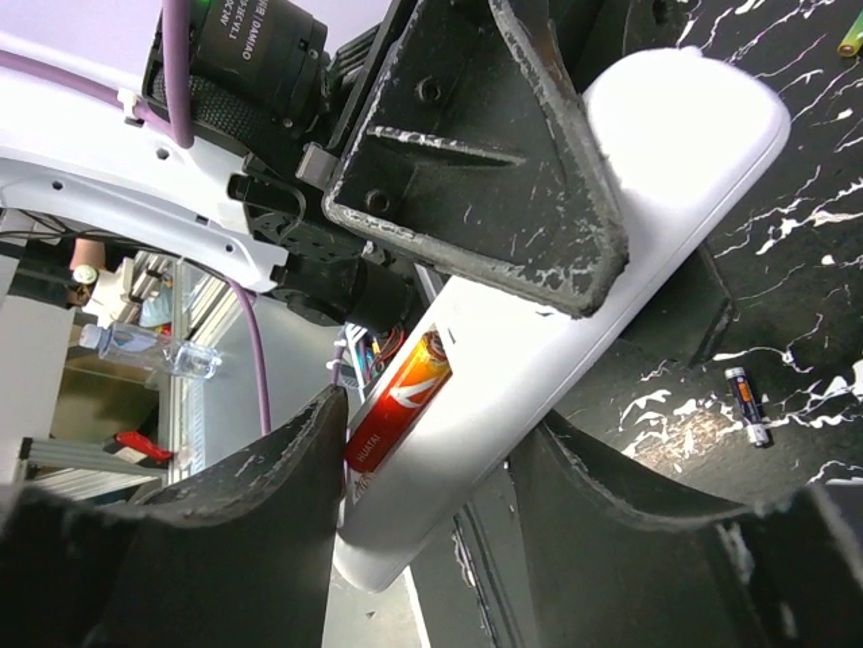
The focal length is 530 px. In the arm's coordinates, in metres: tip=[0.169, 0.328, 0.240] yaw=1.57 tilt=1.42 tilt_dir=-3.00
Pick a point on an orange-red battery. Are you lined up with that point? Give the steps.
Orange-red battery: pixel (424, 371)
Going straight down, the gripper lands at: (710, 499)
Gap right in the picture ≈ 0.018 m, after correcting for the viewing angle (in raw pixels, the point is left of the landing spot)
Gap up in the picture ≈ -0.004 m
Picture right, in the arm's axes = (cos(yaw), sin(yaw)) = (cos(1.57), sin(1.57)) = (0.001, 1.000)
Picture up, in the arm's axes = (-sin(yaw), cos(yaw)) = (-1.000, 0.001)
Move = gap right × picture right + gap up × picture up = 0.018 × (0.001, 1.000) + (-0.004) × (-1.000, 0.001) = (0.004, 0.018) m
Target = tip + move = (0.169, 0.328) + (0.004, 0.018) = (0.173, 0.346) m
Length of the move = √(0.004² + 0.018²) = 0.018 m
Lined up (within 0.02 m)? 0.018 < 0.02, so yes
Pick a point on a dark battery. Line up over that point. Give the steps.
Dark battery: pixel (735, 377)
Going straight down, the gripper lands at: (710, 499)
Gap right in the picture ≈ 0.032 m
Gap up in the picture ≈ 0.061 m
Picture right, in the arm's axes = (cos(yaw), sin(yaw)) = (cos(1.57), sin(1.57)) = (0.001, 1.000)
Picture up, in the arm's axes = (-sin(yaw), cos(yaw)) = (-1.000, 0.001)
Move = gap right × picture right + gap up × picture up = 0.032 × (0.001, 1.000) + 0.061 × (-1.000, 0.001) = (-0.061, 0.032) m
Target = tip + move = (0.169, 0.328) + (-0.061, 0.032) = (0.108, 0.360) m
Length of the move = √((-0.061)² + 0.032²) = 0.069 m
Lined up before the move (within 0.02 m)? 0.069 ≥ 0.02, so no
